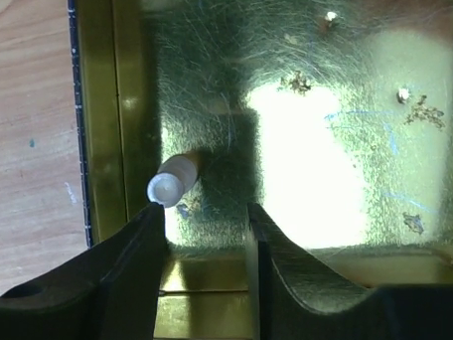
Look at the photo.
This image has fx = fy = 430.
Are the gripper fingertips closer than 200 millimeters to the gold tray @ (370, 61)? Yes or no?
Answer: yes
